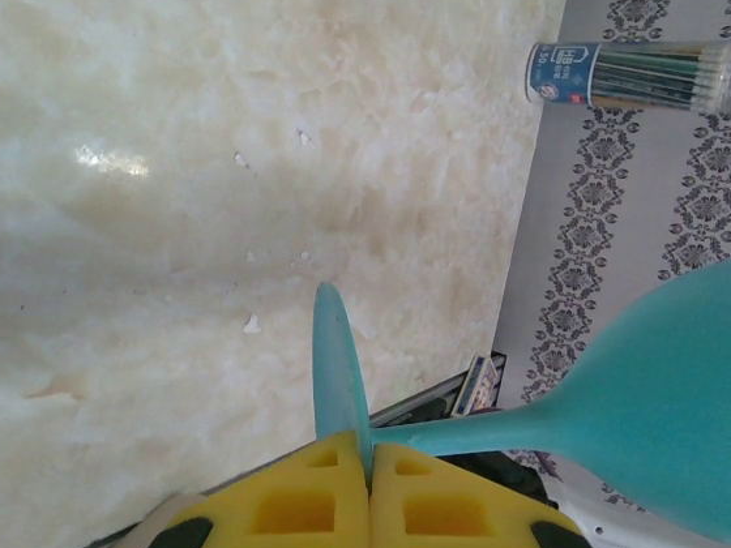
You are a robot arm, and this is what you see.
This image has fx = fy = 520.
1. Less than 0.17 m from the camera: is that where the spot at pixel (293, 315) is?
No.
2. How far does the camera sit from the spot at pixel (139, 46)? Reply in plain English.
From where the picture was taken, the spot at pixel (139, 46) is about 0.215 m away.
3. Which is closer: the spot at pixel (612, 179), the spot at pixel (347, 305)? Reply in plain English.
Of the spot at pixel (612, 179) and the spot at pixel (347, 305), nearest the camera position is the spot at pixel (347, 305).
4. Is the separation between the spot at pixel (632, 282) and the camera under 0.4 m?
No.
